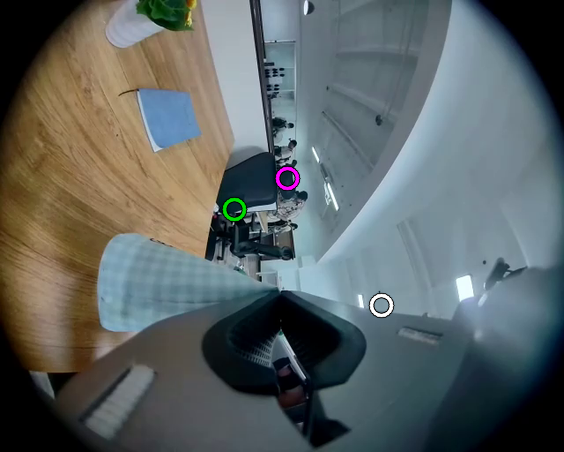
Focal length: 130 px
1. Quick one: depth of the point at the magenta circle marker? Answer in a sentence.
The camera is separated from the point at the magenta circle marker by 0.98 m.
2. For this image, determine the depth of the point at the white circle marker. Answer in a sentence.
Measured from the camera, the point at the white circle marker is 2.61 m away.
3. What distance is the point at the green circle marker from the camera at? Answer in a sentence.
The range from the camera to the point at the green circle marker is 1.15 m.
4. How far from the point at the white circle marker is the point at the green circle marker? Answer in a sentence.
The distance of the point at the green circle marker from the point at the white circle marker is about 3.92 m.
